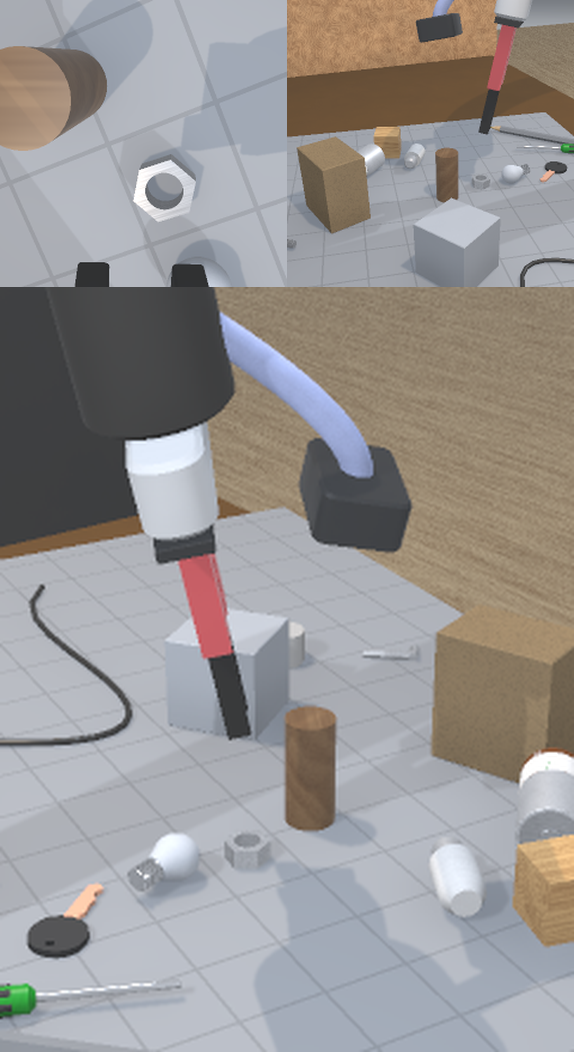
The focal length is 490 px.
In this image, the depth of the nut located at (163, 206) is roughly 0.17 m.
The segment joining the nut located at (163, 206) and the point at (232, 268) has a length of 0.04 m.
Going straight from the point at (102, 136) to the cylinder located at (35, 95) covers 0.06 m.
